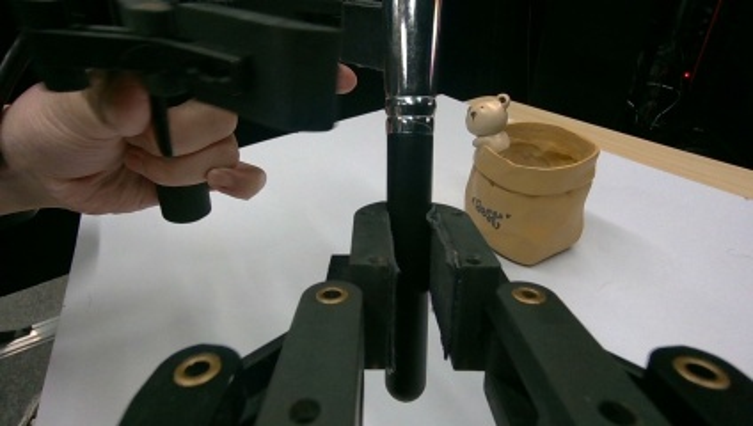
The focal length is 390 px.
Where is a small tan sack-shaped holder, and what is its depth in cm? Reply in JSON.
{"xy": [530, 181], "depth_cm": 23.1}
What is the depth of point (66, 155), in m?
0.151
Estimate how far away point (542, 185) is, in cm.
23.1
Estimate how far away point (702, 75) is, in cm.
152.4
